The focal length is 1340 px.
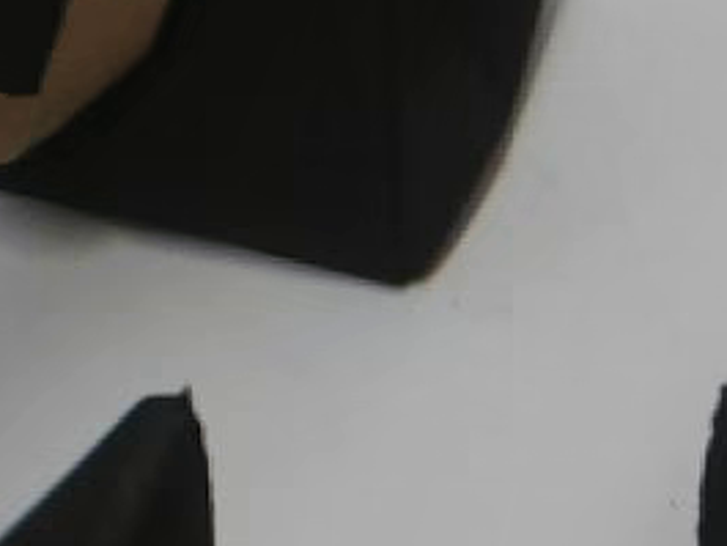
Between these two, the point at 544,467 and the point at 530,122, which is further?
the point at 530,122

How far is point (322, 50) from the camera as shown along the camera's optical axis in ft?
1.215

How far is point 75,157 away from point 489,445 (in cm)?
15.7

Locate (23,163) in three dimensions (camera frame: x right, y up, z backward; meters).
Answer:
(-0.108, 0.035, -0.440)

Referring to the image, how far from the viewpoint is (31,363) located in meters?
0.430

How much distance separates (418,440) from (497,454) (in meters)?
0.024

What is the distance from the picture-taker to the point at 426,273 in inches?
17.05

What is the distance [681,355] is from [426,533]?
95mm

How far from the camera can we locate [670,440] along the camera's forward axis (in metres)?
0.391

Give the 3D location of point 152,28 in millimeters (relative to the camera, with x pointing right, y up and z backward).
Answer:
(-59, 69, -382)

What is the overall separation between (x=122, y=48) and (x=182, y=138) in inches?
1.41

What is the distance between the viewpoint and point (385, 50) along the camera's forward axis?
36.7 centimetres

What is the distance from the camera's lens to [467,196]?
43.7 centimetres

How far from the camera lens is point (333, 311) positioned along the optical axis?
0.429m

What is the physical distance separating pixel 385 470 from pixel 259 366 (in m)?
0.054

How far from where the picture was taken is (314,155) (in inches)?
15.62

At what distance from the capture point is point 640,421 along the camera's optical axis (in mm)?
396

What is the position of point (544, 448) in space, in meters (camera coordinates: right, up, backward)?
(0.053, -0.052, -0.394)

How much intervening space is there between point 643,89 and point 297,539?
0.648 feet
